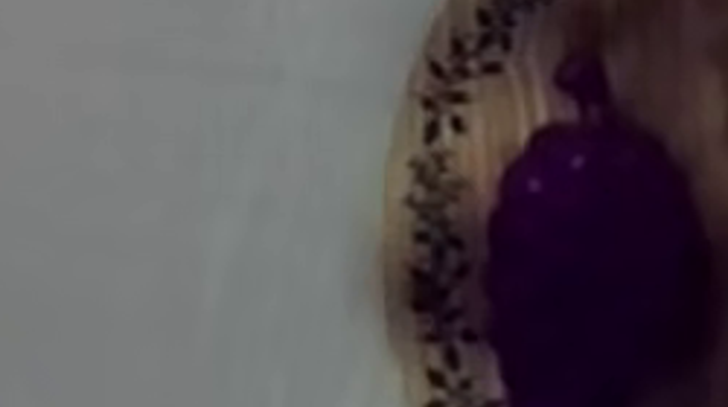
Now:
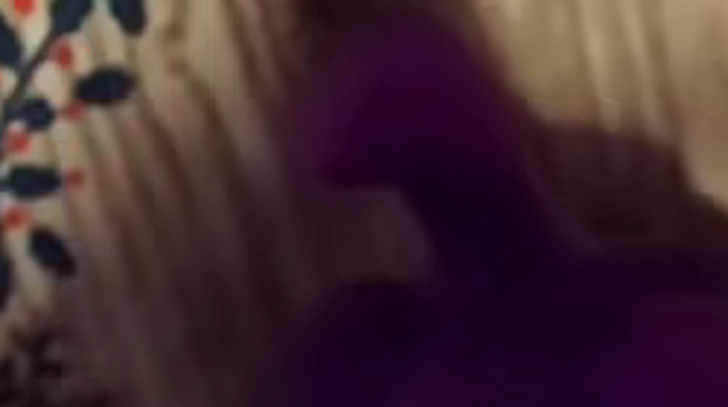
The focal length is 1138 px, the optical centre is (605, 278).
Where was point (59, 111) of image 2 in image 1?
[472, 75]
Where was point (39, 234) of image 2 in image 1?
[452, 118]
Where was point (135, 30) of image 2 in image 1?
[505, 52]
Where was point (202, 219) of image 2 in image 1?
[515, 120]
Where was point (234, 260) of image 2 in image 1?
[523, 135]
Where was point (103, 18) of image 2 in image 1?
[495, 46]
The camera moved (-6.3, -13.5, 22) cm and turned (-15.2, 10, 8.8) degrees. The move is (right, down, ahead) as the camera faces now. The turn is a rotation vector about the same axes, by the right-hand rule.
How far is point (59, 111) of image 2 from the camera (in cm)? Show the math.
Same point in image 1: (472, 75)
Lens distortion: too large to triangulate
Depth by eye ≈ 12.3 cm
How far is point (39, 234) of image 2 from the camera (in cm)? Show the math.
Same point in image 1: (452, 118)
Lens distortion: too large to triangulate
Depth by eye ≈ 12.9 cm
